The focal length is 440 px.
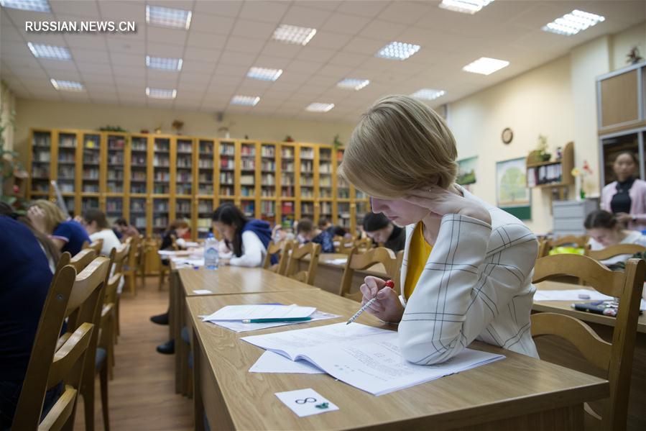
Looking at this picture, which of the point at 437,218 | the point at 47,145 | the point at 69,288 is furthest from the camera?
the point at 47,145

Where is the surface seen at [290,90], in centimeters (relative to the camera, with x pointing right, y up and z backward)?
(-65, 252, -880)

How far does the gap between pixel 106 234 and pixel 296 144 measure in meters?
6.90

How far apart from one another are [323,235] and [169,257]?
73.9 inches

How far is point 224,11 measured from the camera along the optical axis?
561 cm

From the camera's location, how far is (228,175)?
33.7 ft

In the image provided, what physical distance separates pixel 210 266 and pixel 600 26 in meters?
6.53

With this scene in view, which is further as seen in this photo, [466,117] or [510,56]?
[466,117]

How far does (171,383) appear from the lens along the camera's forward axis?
275cm

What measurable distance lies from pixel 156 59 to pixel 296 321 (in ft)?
23.6

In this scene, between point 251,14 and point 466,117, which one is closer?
point 251,14

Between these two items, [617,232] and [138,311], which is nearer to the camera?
[617,232]

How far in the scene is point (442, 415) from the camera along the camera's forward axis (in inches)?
21.9

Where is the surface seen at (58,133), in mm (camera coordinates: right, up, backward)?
(-5431, 1682, -8969)

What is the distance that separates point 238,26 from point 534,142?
5.53 meters

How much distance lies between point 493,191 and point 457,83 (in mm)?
2275

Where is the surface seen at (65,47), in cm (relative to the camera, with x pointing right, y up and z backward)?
(-386, 252, -655)

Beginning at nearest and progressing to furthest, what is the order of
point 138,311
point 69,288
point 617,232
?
point 69,288
point 617,232
point 138,311

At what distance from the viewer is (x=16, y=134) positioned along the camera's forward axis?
890 cm

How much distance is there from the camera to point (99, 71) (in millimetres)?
7551

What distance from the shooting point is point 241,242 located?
3723mm

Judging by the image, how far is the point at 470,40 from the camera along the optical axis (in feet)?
21.6

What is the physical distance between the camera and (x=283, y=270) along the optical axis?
2.88 metres
